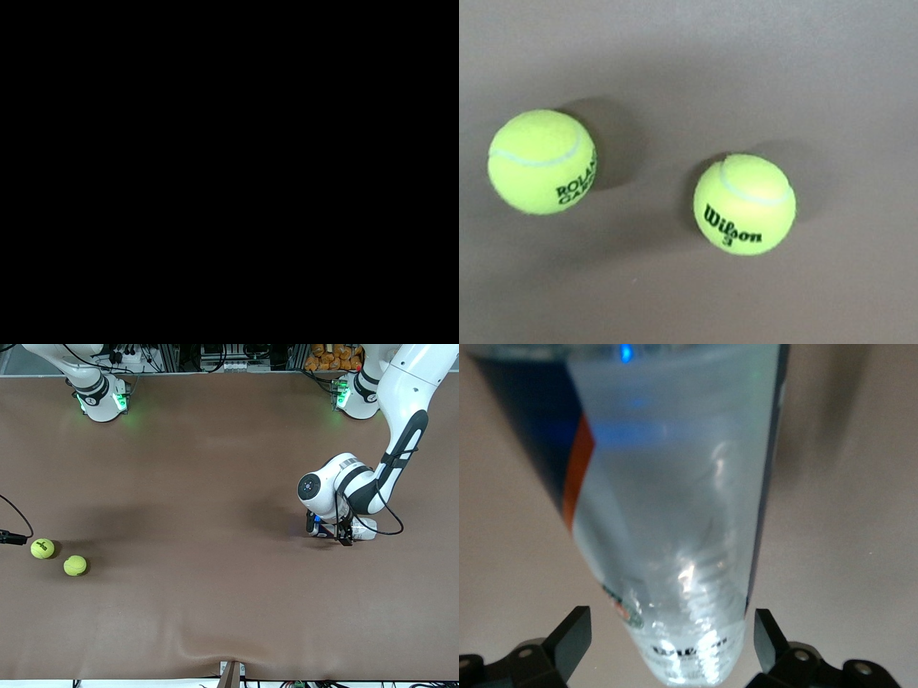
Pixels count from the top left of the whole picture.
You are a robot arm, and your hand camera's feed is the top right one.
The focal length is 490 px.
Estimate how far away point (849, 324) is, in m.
0.40
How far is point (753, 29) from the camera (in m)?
0.33
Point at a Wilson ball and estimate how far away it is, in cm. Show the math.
Position in the image: (744, 204)
Endpoints: (692, 204), (796, 204)
Apparent size = 796 - 692 = 104 px
Real size ≈ 6.7 cm
Distance from the camera = focal length × real size / apparent size = 490 × 6.7 / 104 = 31.6 cm
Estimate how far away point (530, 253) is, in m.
0.37
